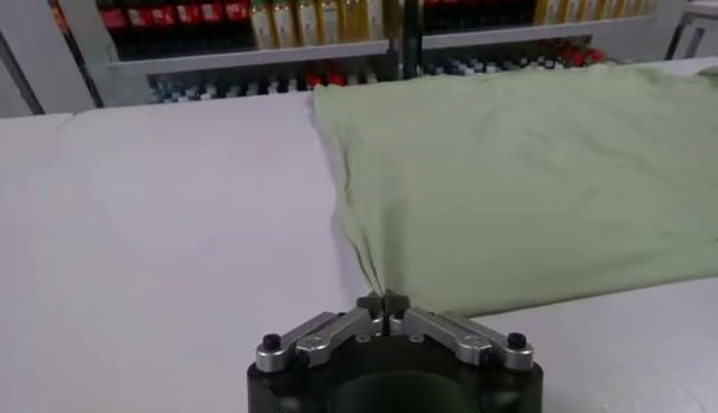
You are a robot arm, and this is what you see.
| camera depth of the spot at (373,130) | 0.46 m |
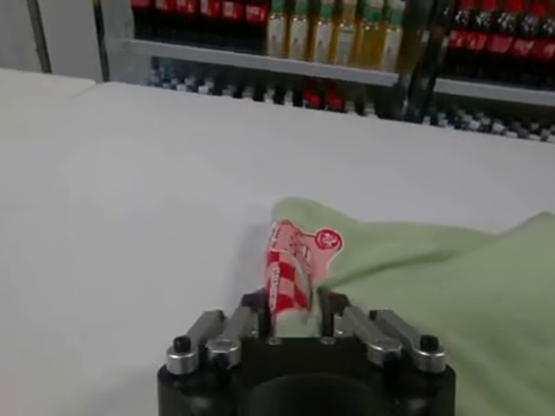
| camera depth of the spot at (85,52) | 1.80 m |
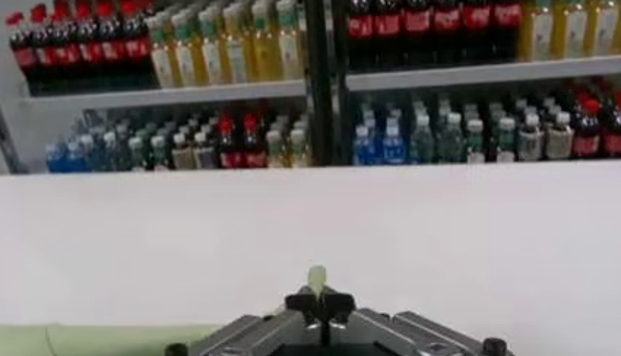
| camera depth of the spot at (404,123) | 1.41 m |
